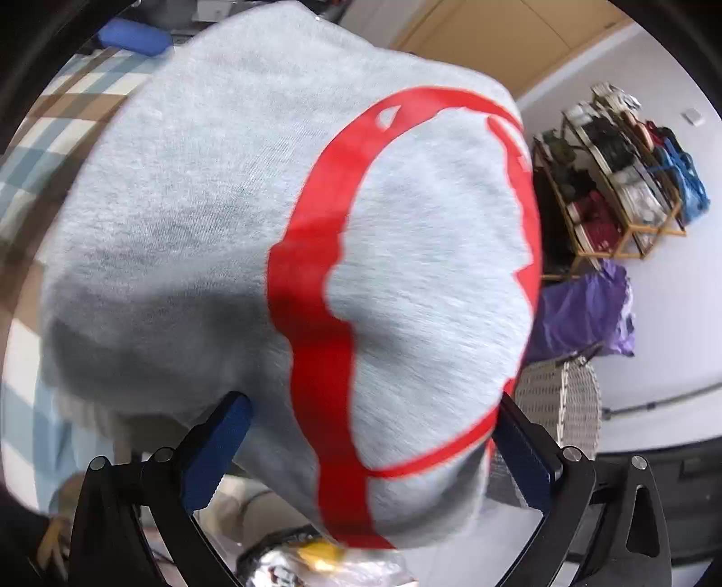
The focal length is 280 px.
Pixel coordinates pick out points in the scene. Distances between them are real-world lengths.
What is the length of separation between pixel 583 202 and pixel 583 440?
2.331ft

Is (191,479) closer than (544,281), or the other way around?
(191,479)

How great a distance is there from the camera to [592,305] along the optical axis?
574mm

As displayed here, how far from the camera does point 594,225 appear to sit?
61.7cm

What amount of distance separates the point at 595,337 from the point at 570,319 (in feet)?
0.300

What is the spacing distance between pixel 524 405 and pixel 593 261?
20.82 inches

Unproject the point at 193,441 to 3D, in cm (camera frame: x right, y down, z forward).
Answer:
(-5.6, 4.2, 6.9)

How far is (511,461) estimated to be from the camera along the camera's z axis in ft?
0.266

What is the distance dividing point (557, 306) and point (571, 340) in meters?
0.109

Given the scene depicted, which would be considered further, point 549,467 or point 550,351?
point 550,351

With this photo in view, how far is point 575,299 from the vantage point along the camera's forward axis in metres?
0.614

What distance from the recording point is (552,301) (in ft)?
2.212

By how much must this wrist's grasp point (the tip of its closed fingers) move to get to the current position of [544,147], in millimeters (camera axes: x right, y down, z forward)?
(688, -675, 665)

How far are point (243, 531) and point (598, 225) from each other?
1097mm

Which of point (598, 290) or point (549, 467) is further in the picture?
point (598, 290)

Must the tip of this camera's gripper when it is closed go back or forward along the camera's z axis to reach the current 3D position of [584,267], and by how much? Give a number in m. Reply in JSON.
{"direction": "forward", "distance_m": 0.548}

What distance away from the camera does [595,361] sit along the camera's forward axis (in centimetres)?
65.9

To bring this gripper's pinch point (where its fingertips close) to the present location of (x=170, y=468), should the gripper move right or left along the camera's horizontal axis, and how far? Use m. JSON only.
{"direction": "left", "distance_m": 0.059}

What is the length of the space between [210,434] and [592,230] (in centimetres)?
96.2

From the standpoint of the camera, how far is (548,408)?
1.382 feet

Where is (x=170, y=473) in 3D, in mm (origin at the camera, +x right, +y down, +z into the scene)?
(-57, 47, 53)

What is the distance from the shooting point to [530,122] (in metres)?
1.172

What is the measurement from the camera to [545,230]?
2.712 feet

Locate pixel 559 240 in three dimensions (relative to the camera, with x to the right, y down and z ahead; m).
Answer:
(0.662, -0.241, 0.780)

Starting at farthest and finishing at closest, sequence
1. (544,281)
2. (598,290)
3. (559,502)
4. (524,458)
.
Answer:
1. (544,281)
2. (598,290)
3. (524,458)
4. (559,502)

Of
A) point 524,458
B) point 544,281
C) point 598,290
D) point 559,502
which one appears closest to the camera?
point 559,502

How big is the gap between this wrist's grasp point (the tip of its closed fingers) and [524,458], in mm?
77
